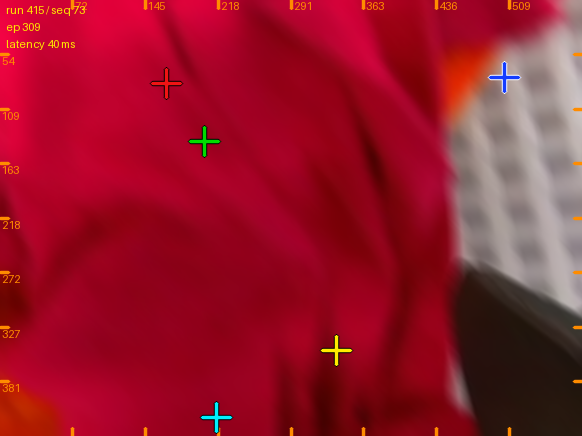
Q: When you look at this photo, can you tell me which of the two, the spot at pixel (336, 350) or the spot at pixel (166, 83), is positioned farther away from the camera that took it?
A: the spot at pixel (336, 350)
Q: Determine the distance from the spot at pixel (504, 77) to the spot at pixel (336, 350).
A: about 0.078 m
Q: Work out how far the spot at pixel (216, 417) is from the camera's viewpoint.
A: about 0.184 m
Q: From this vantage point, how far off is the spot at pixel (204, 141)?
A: about 0.169 m
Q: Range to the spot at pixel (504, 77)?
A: about 0.194 m
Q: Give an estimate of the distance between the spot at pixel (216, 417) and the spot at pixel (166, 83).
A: about 0.078 m
